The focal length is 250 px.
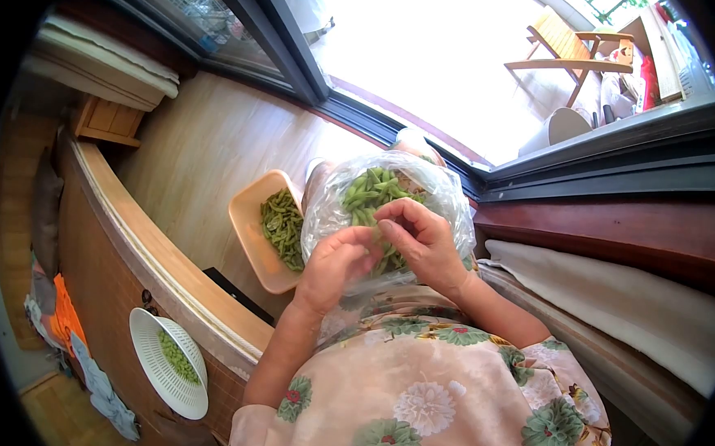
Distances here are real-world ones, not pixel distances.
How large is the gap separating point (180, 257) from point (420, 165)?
675 mm

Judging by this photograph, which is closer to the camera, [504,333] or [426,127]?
[504,333]

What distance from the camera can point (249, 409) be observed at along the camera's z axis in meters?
0.243

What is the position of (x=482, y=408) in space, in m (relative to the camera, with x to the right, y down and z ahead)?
(0.110, 0.164, 0.155)

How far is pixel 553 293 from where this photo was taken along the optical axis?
13.73 inches

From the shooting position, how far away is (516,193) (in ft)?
1.865

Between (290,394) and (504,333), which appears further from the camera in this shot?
(504,333)

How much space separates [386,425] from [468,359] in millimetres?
102

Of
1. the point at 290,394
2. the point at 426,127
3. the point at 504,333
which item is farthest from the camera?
the point at 426,127

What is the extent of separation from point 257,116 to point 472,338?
104.5 cm

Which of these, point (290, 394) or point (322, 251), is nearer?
point (290, 394)

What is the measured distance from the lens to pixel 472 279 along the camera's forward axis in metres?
0.271

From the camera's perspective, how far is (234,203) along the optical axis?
2.293ft

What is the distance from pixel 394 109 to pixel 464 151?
0.294 meters

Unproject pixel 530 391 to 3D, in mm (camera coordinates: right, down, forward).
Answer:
(172, 167, 161)

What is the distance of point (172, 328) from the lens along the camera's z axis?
1.185 ft

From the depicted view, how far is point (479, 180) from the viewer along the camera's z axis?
841 mm

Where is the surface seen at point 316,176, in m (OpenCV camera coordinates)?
(-0.074, -0.084, 0.440)

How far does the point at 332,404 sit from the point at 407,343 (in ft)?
0.334

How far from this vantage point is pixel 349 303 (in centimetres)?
38.0

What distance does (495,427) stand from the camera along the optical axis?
0.135 m

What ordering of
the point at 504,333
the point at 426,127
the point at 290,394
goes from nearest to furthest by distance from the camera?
the point at 290,394, the point at 504,333, the point at 426,127

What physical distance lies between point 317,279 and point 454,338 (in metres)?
0.166
